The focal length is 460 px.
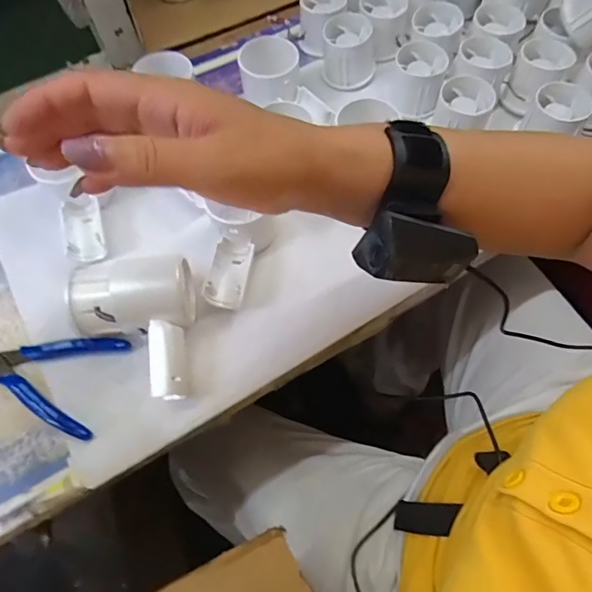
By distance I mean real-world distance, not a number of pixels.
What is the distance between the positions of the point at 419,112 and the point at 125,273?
1.083 feet

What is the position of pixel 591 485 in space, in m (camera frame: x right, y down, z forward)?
(0.137, 0.088, 0.214)

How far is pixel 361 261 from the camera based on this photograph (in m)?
0.248

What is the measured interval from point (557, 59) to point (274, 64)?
10.86 inches

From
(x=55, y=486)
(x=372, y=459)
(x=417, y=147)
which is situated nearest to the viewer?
(x=417, y=147)

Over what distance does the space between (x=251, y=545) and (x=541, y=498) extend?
0.232m

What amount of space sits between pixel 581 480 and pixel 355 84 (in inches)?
16.65

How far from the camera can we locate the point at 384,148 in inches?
9.65

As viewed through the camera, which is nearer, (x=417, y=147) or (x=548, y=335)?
(x=417, y=147)

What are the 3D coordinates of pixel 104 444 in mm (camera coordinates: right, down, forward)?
(-145, 113, 349)

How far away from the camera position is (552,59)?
0.448m

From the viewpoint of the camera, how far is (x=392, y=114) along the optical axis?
422 millimetres

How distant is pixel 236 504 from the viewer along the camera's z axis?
20.26 inches

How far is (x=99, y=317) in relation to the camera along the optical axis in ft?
1.140

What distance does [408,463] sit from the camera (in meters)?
0.527

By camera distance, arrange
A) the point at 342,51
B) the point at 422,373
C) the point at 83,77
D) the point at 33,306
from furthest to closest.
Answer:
the point at 422,373 > the point at 342,51 > the point at 33,306 > the point at 83,77

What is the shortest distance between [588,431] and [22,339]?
40.4cm

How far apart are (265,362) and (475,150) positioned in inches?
8.62

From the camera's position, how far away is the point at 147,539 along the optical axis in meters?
0.704

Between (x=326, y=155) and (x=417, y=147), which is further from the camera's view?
(x=417, y=147)

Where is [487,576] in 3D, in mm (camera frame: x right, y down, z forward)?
(93, 136, 224)

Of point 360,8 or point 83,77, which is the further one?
point 360,8

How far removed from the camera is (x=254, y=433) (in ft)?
1.851
